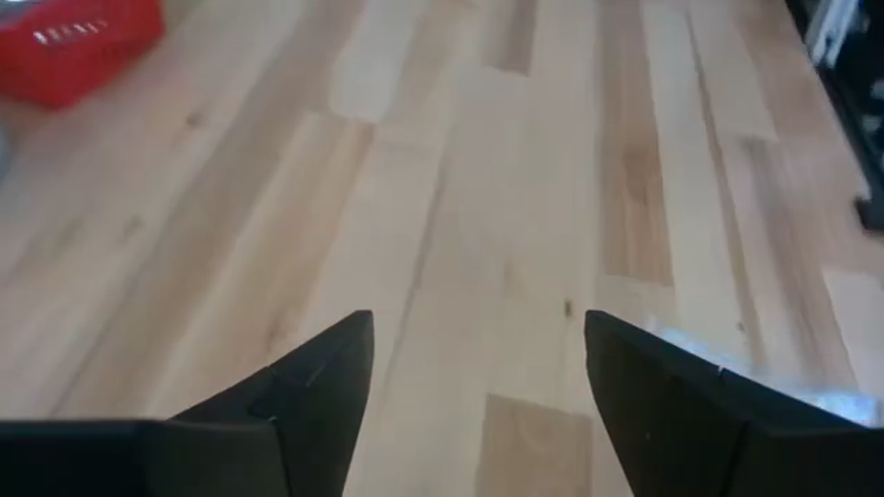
**In the image, to point at the red basket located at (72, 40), up or down for the end effector?**
up

**What's the lateral misalignment of the red basket relative to the jaws?**
left: 20.7 cm

**Suppose you drive the end effector forward by 30 cm. Would you still come up short of the red basket? (Y/N)**
N

